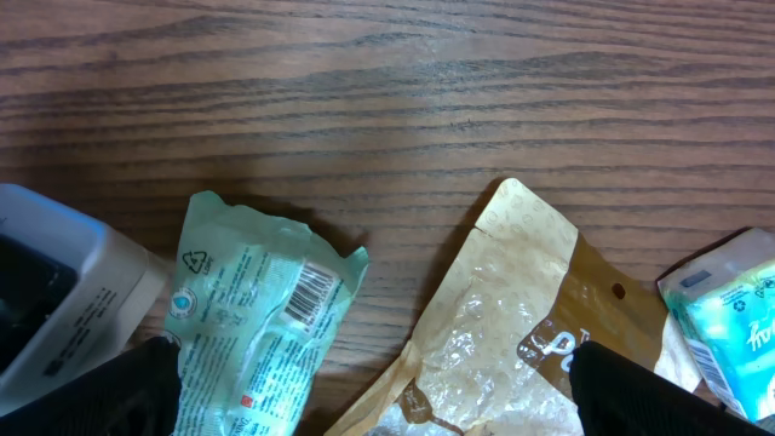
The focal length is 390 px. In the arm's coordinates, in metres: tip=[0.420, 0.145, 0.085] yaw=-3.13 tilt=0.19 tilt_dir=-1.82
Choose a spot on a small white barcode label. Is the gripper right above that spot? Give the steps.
Small white barcode label: pixel (316, 284)
Spot straight below the gripper: (375, 244)
Gap right in the picture ≈ -0.025 m
Gap up in the picture ≈ -0.011 m
Picture right, in the arm's axes = (cos(yaw), sin(yaw)) = (cos(-3.13), sin(-3.13)) = (-1.000, -0.012)
Picture up, in the arm's axes = (-sin(yaw), cos(yaw)) = (0.012, -1.000)
Move = gap right × picture right + gap up × picture up = -0.025 × (-1.000, -0.012) + (-0.011) × (0.012, -1.000) = (0.025, 0.011) m
Target = tip + move = (0.420, 0.145) + (0.025, 0.011) = (0.445, 0.156) m
Length of the move = √(0.025² + 0.011²) = 0.027 m
Lined up (within 0.02 m)? 0.027 ≥ 0.02, so no
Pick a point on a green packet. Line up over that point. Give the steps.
Green packet: pixel (268, 285)
Spot straight below the gripper: (375, 244)
Gap right in the picture ≈ -0.045 m
Gap up in the picture ≈ -0.010 m
Picture right, in the arm's axes = (cos(yaw), sin(yaw)) = (cos(-3.13), sin(-3.13)) = (-1.000, -0.012)
Picture up, in the arm's axes = (-sin(yaw), cos(yaw)) = (0.012, -1.000)
Move = gap right × picture right + gap up × picture up = -0.045 × (-1.000, -0.012) + (-0.010) × (0.012, -1.000) = (0.045, 0.011) m
Target = tip + move = (0.420, 0.145) + (0.045, 0.011) = (0.465, 0.156) m
Length of the move = √(0.045² + 0.011²) = 0.046 m
Already lined up (within 0.02 m)? 0.046 ≥ 0.02, so no
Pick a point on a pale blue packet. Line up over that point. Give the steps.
Pale blue packet: pixel (717, 291)
Spot straight below the gripper: (375, 244)
Gap right in the picture ≈ 0.144 m
Gap up in the picture ≈ -0.014 m
Picture right, in the arm's axes = (cos(yaw), sin(yaw)) = (cos(-3.13), sin(-3.13)) = (-1.000, -0.012)
Picture up, in the arm's axes = (-sin(yaw), cos(yaw)) = (0.012, -1.000)
Move = gap right × picture right + gap up × picture up = 0.144 × (-1.000, -0.012) + (-0.014) × (0.012, -1.000) = (-0.144, 0.012) m
Target = tip + move = (0.420, 0.145) + (-0.144, 0.012) = (0.276, 0.157) m
Length of the move = √((-0.144)² + 0.012²) = 0.144 m
Already lined up (within 0.02 m)? 0.144 ≥ 0.02, so no
